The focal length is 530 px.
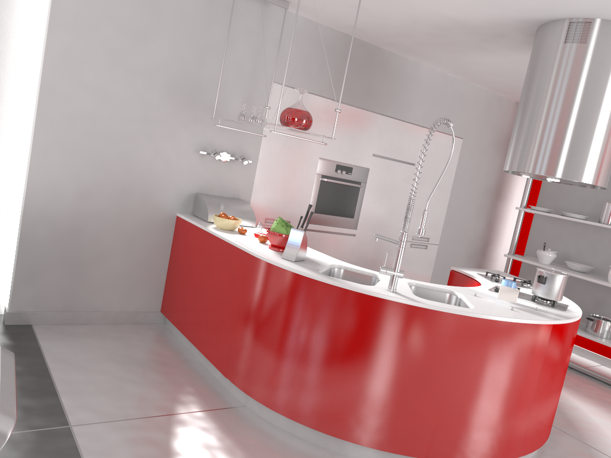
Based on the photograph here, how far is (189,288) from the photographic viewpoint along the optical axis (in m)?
3.73

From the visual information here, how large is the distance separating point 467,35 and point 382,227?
2.00 m

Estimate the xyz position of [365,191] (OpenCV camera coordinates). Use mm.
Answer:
(572, -361, 5045)

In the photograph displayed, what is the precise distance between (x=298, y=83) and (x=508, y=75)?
2.00m

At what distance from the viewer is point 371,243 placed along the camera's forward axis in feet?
17.2

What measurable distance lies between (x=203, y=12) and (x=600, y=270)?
4.48 metres

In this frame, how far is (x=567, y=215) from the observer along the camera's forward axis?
5133 millimetres

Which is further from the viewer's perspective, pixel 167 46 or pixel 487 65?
pixel 487 65

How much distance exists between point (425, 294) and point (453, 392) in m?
0.63

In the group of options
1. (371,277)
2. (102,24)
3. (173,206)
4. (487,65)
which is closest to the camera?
(371,277)

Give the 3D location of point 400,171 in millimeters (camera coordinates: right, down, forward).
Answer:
(943, -571, 5244)

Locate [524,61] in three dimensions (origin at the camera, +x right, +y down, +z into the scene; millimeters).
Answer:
(1791, -1367, 4323)

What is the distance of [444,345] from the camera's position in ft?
8.54

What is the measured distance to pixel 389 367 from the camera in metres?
2.63

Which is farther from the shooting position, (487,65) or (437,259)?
(437,259)

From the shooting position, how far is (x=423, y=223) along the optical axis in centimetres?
274

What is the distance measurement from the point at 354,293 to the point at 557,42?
2047 millimetres

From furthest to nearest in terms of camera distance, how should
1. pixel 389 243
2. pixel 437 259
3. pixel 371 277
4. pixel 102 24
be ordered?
pixel 437 259, pixel 389 243, pixel 102 24, pixel 371 277

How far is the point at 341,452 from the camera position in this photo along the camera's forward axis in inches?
108

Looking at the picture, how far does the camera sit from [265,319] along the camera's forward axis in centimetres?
293

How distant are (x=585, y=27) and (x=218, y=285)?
2.72 m

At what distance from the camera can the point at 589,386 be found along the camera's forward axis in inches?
186

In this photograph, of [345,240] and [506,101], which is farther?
[506,101]
